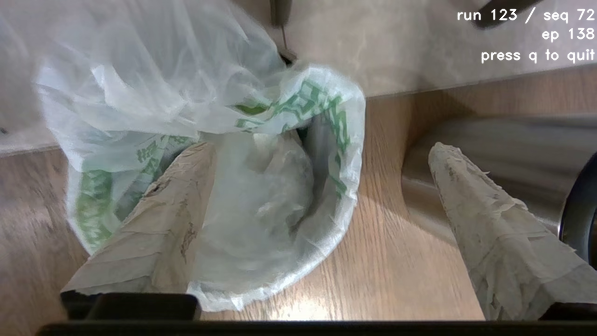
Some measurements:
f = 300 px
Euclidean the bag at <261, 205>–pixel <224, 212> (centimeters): 2.9
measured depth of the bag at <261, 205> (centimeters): 24.1
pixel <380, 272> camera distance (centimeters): 55.8
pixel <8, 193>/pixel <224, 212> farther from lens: pixel <8, 193>
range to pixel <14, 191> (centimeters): 49.7
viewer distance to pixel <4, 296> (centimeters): 51.1
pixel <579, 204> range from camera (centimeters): 26.7
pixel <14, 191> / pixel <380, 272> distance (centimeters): 65.2
